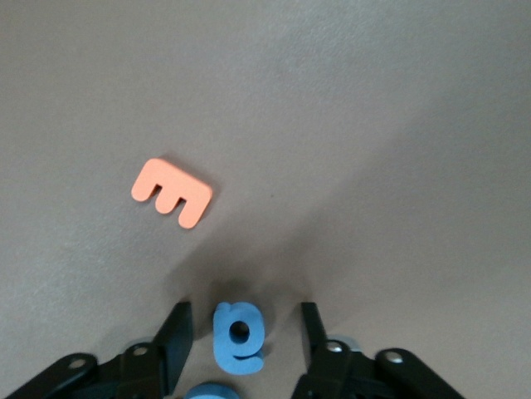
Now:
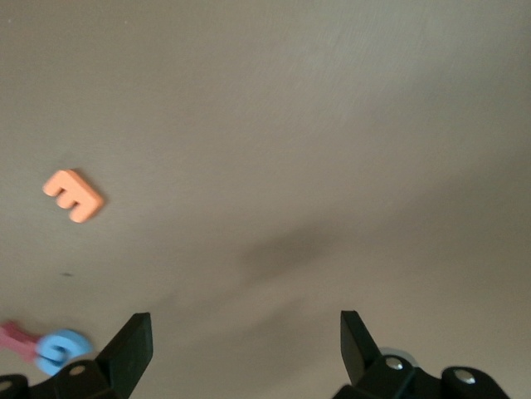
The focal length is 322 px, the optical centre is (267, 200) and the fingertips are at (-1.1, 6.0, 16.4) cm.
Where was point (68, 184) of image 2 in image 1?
[163, 177]
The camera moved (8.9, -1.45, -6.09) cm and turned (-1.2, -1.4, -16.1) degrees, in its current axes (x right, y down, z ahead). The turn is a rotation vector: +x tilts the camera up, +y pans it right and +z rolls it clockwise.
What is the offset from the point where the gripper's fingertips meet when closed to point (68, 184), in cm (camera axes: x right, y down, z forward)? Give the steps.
Match in image 1: (163, 177)
Lens distortion: small
Without the rotation = (163, 177) rotated by (1.2, 1.4, 16.1) degrees = (183, 144)
Disparity in x = 183 - 68 = 115 px
Pixels from centre = 183 - 267 = -84 px
Depth = (focal length × move right - pixels from centre × move ahead) / disparity = (322 × 8.9 - (-84) × (-6.09)) / 115 = (2865.8 - 511.56) / 115 = 2354.24 / 115 = 20.5 cm
Right of the camera = (x - centre x) × depth / focal length = (68 - 267) × 20.5 / 322 = -12.7 cm
Down from the camera = (y - centre y) × depth / focal length = (184 - 200) × 20.5 / 322 = -1.0 cm
Offset = (right, down, depth) - fingertips = (-12.7, -1.0, 20.5) - (-1.1, 6.0, 16.4) = (-11.6, -7.0, 4.1) cm
Between the fingers? no
